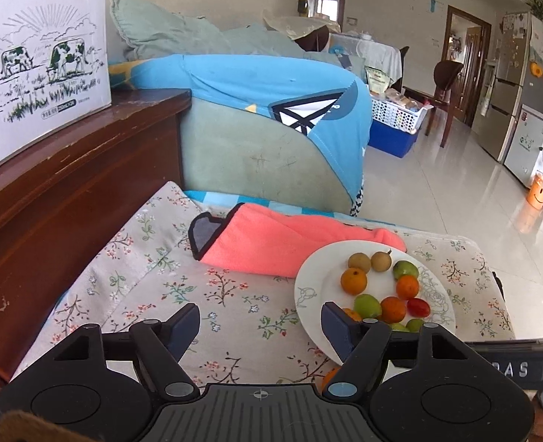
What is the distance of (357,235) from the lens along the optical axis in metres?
0.388

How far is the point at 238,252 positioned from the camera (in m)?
0.331

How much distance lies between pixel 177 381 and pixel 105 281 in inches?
10.78

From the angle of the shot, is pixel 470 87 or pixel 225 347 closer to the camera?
pixel 225 347

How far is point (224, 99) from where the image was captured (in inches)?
16.34

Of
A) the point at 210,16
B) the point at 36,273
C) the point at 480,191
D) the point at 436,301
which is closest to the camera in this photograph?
the point at 36,273

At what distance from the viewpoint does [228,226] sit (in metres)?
0.346

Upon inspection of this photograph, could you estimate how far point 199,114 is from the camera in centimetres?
44.2

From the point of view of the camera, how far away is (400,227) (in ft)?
1.460

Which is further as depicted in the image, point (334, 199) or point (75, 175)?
point (334, 199)

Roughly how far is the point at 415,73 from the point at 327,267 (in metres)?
4.571

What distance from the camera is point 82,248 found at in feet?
0.876

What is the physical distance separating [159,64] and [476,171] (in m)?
2.353

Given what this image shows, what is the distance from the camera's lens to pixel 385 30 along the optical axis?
11.139 feet

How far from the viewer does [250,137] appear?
441 mm

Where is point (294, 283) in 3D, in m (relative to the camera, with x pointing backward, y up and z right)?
(-0.328, -0.074, 0.027)

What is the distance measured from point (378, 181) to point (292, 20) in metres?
1.333

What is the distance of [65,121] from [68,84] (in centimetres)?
4.6

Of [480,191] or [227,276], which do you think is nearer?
[227,276]

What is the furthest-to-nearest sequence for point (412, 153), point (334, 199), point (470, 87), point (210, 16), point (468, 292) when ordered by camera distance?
point (470, 87)
point (412, 153)
point (210, 16)
point (334, 199)
point (468, 292)

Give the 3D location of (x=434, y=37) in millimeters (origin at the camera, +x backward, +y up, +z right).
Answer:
(-3168, 2982, 2611)

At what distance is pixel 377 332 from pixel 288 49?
1.748 metres

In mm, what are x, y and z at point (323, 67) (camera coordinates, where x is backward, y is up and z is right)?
(-368, 231, 78)
